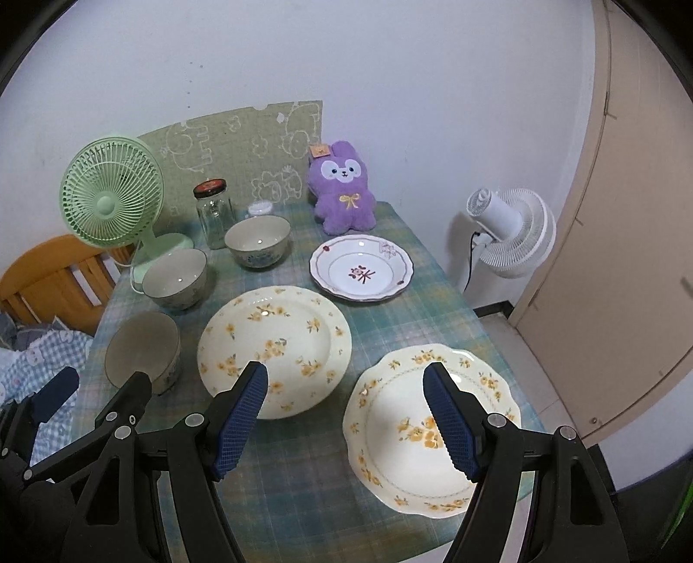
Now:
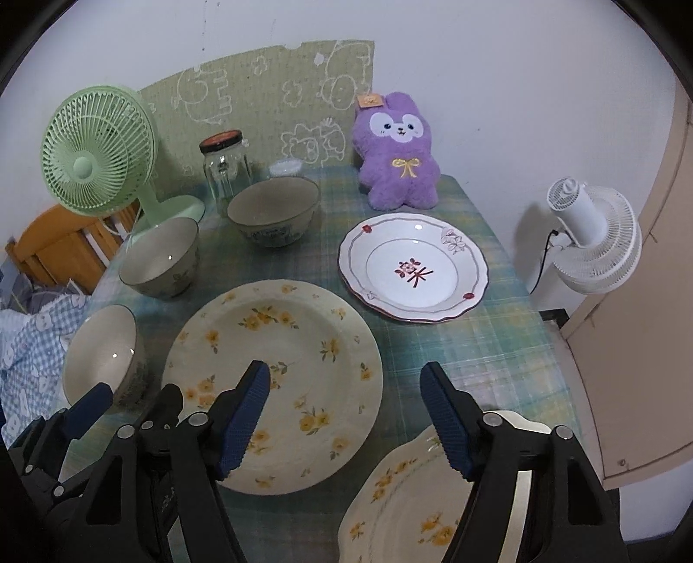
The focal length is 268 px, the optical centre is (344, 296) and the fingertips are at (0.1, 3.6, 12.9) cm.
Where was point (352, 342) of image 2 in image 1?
[328, 316]
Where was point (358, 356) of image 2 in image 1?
[333, 323]
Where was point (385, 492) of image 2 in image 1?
[366, 401]
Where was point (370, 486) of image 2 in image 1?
[355, 398]
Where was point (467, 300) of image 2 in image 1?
[399, 285]
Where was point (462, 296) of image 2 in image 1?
[396, 283]
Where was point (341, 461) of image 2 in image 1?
[334, 383]
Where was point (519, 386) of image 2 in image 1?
[447, 336]
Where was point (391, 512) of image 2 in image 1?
[374, 418]
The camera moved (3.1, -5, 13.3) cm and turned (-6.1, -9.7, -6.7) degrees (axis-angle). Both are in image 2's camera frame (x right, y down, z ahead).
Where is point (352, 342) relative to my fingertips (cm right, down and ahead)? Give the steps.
Match in image 1: (328, 316)
Lens distortion: small
Corrected for the turn = (328, 316) rotated by (6.1, 9.7, 6.7) degrees = (373, 288)
Shift in y = 288 - 342 = -54 px
Pixels from centre = 288 - 296 = -8 px
Depth = (focal length × move down - pixels from centre × move ahead) / shift = (268 × (-5) - (-8) × 13.3) / (-54) = (-1340 - (-106.4)) / (-54) = -1233.6 / (-54) = 22.8 cm
Right of the camera = (x - centre x) × depth / focal length = (352 - 344) × 22.8 / 268 = 0.7 cm
Down from the camera = (y - centre y) × depth / focal length = (342 - 296) × 22.8 / 268 = 3.9 cm
From the fingertips = (right, down, depth) - fingertips = (0.7, 3.9, 22.8) - (0.1, 3.6, 12.9) = (0.6, 0.3, 9.9) cm
Would closing now pinch that exact spot? no
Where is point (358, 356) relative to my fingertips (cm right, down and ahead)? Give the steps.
Match in image 1: (333, 323)
Lens distortion: small
Corrected for the turn = (333, 323) rotated by (6.1, 9.7, 6.7) degrees = (377, 296)
Shift in y = 296 - 356 = -60 px
Pixels from centre = 296 - 296 = 0 px
Depth = (focal length × move down - pixels from centre × move ahead) / shift = (268 × (-5) - 0 × 13.3) / (-60) = (-1340 - 0) / (-60) = -1340 / (-60) = 22.3 cm
Right of the camera = (x - centre x) × depth / focal length = (358 - 344) × 22.3 / 268 = 1.2 cm
Down from the camera = (y - centre y) × depth / focal length = (356 - 296) × 22.3 / 268 = 5.0 cm
From the fingertips = (right, down, depth) - fingertips = (1.2, 5.0, 22.3) - (0.1, 3.6, 12.9) = (1.1, 1.4, 9.4) cm
Would closing now pinch that exact spot? no
